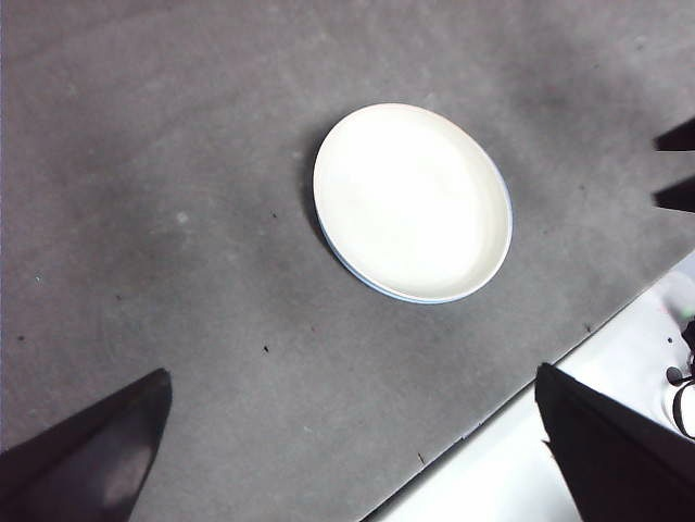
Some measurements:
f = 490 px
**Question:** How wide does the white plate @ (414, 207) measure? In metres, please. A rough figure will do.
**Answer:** 0.20 m

